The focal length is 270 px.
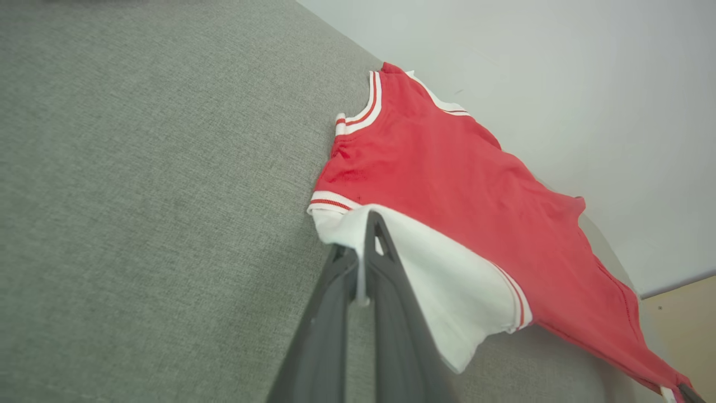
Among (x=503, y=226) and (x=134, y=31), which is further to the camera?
(x=503, y=226)

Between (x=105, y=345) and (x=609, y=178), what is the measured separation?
102.8 centimetres

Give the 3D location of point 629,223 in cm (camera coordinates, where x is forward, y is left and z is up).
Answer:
(81.8, -86.7, -2.6)

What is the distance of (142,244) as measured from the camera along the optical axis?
13.1cm

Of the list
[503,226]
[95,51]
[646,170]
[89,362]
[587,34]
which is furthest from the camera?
[646,170]

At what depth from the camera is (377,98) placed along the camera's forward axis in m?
0.30

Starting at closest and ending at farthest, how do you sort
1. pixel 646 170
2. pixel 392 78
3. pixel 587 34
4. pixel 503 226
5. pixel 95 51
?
1. pixel 95 51
2. pixel 503 226
3. pixel 392 78
4. pixel 587 34
5. pixel 646 170

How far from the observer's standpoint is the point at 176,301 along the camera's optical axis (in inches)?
5.12

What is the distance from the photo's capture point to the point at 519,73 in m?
0.57

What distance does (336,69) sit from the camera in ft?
0.96

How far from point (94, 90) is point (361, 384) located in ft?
0.76

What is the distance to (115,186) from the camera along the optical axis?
0.13 metres

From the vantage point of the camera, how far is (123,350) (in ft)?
0.37

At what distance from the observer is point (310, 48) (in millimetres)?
290

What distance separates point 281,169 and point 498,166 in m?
0.30

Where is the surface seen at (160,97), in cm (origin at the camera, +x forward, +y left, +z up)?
(16.7, 12.7, 7.5)

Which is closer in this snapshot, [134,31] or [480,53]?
[134,31]

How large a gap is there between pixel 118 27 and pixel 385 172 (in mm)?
224

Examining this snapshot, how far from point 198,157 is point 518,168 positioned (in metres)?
0.41

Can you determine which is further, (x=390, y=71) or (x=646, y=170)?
(x=646, y=170)

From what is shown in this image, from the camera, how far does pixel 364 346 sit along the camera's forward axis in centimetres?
16.0

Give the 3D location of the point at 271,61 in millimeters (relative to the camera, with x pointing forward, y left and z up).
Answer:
(239, 78, 139)

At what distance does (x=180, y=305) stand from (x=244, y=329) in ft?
0.11
